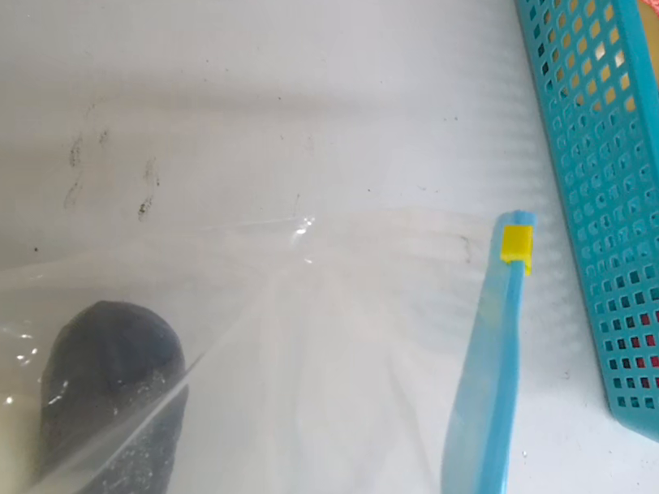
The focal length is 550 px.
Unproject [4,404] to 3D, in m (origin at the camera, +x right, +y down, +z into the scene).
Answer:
(-0.112, 0.055, 0.228)

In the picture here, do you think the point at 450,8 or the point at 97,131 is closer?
the point at 97,131

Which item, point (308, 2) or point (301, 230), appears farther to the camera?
point (308, 2)

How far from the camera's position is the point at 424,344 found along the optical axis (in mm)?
276

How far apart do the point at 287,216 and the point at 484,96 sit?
0.14 meters

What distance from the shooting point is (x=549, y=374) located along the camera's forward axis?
291mm

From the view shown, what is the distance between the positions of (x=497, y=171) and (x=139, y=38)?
181 millimetres

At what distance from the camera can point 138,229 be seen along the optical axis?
258 mm

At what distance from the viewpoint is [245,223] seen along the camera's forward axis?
0.27 m

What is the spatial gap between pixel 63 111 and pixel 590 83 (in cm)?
24.0

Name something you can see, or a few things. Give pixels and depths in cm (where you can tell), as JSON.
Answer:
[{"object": "yellow slider", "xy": [517, 244]}, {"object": "zip-top bag", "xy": [310, 370], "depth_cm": 25.9}]

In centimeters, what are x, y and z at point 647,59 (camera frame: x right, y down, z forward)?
(14.2, -8.1, 23.0)

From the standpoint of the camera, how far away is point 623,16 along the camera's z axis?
0.23 meters

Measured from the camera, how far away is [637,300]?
0.827ft

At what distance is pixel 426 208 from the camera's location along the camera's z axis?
0.969 feet

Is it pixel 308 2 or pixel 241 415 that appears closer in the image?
pixel 241 415

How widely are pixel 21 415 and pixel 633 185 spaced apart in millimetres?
275

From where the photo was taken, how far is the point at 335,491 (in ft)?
0.81
